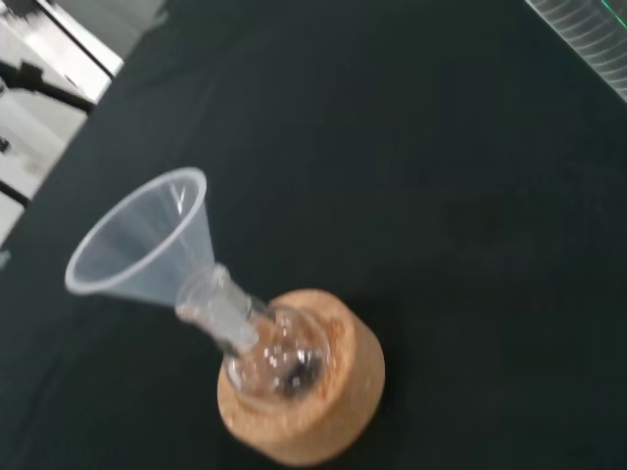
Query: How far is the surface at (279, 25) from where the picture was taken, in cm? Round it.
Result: Around 60 centimetres.
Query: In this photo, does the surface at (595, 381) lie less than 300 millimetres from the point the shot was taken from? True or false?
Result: True.
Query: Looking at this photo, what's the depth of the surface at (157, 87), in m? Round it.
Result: That's 0.69 metres.
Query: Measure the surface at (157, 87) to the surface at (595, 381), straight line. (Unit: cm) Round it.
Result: About 59 centimetres, straight-line.
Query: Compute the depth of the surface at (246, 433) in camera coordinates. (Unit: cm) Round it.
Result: Depth: 27 centimetres.
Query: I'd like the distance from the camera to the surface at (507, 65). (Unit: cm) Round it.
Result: I'd say 37 centimetres.
